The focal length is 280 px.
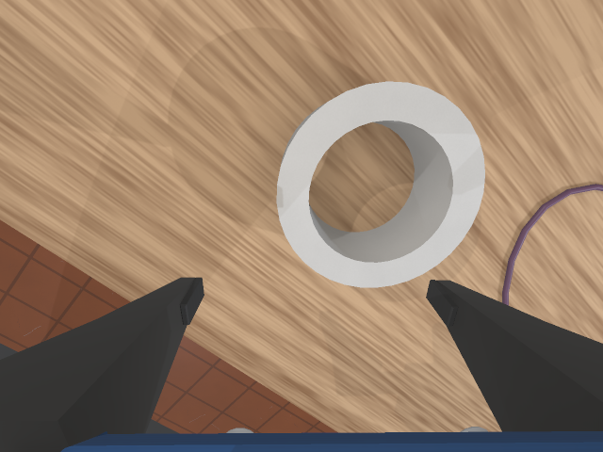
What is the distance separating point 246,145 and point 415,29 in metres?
0.121

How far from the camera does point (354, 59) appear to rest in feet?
0.545

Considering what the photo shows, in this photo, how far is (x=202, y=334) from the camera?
0.754ft

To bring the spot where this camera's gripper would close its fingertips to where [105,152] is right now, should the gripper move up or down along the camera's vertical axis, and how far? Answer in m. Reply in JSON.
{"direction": "up", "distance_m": 0.072}

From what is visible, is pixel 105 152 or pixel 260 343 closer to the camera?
pixel 105 152

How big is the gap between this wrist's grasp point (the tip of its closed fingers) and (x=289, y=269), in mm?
103

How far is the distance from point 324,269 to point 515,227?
0.156 meters

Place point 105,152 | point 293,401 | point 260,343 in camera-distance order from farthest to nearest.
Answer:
point 293,401
point 260,343
point 105,152

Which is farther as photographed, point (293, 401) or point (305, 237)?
point (293, 401)

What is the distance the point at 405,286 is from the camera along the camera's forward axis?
0.222 metres

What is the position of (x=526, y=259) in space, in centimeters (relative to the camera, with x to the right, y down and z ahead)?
(17.6, 2.6, 21.8)

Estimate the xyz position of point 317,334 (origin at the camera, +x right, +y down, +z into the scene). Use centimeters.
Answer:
(1.4, 9.2, 23.5)

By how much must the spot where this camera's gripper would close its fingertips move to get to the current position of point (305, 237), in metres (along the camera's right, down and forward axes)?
(-0.004, -0.018, 0.041)

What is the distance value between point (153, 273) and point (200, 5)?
0.176 meters

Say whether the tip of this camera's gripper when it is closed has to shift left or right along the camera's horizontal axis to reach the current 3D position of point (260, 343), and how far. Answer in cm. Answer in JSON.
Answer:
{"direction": "left", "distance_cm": 4.1}

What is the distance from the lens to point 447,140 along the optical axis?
0.450ft

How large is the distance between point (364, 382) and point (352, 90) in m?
0.244

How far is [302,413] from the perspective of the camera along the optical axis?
266 millimetres

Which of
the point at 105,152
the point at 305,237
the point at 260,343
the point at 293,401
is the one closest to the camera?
the point at 305,237

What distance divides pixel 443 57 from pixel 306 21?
84 millimetres

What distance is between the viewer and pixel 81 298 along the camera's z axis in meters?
0.214

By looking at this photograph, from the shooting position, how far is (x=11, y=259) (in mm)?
201

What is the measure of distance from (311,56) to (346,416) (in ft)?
1.003

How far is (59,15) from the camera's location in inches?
6.03

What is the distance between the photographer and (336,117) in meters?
0.132

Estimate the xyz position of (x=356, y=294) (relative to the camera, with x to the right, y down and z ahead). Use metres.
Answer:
(0.044, 0.055, 0.222)

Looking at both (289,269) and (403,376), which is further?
(403,376)
